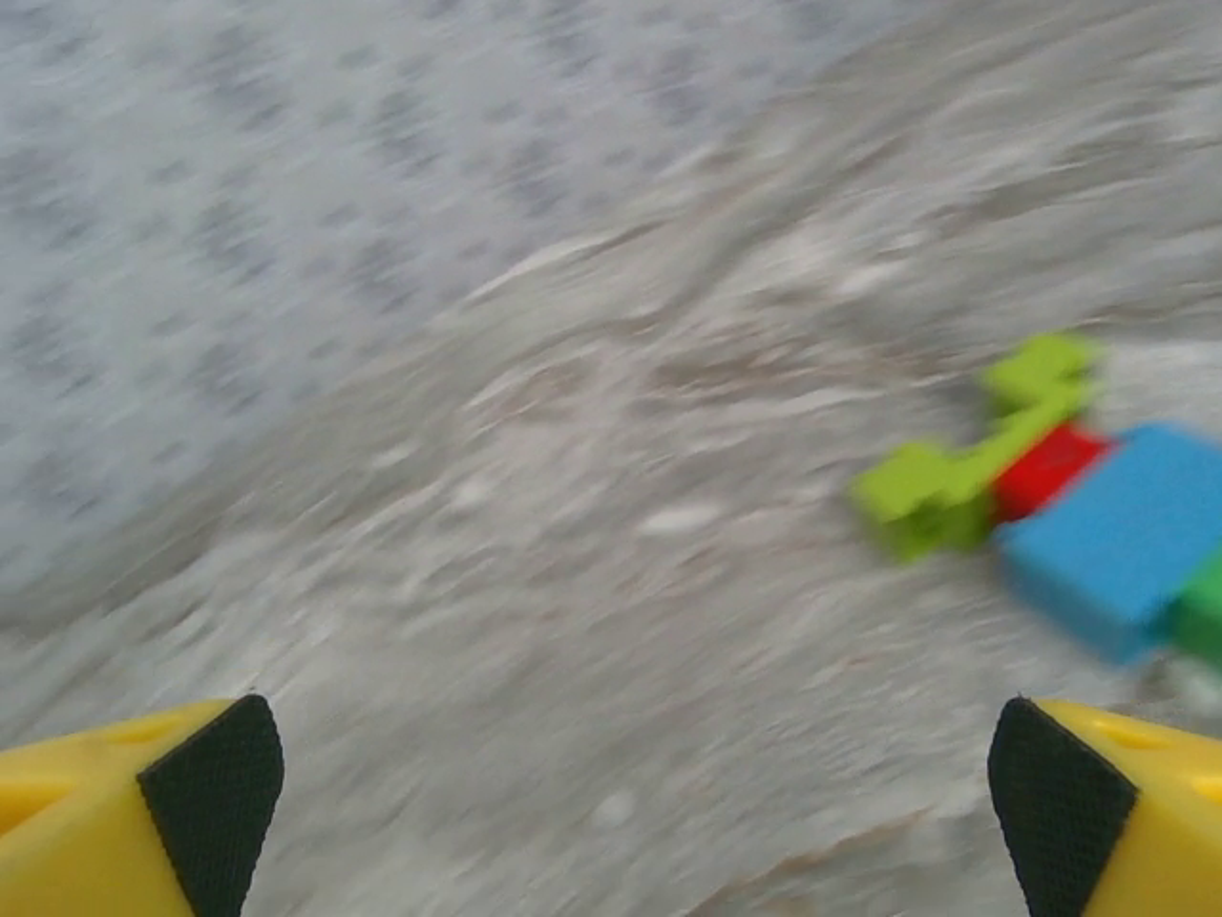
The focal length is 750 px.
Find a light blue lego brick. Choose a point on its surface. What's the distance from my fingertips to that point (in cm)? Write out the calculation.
Where the fingertips would meet: at (630, 741), depth ≈ 9.3 cm
Light blue lego brick: at (1110, 554), depth ≈ 20.7 cm
Ahead = object depth − fingertip depth = 20.7 − 9.3 = 11.4 cm
Right of the fingertips ≈ 13.5 cm
Down from the fingertips ≈ -0.8 cm
Distance = √(ahead² + right² + down²) = √(11.4² + 13.5² + (-0.8)²) = 17.7 cm
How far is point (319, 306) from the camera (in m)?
0.465
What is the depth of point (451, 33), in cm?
41.7
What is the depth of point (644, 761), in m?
0.251
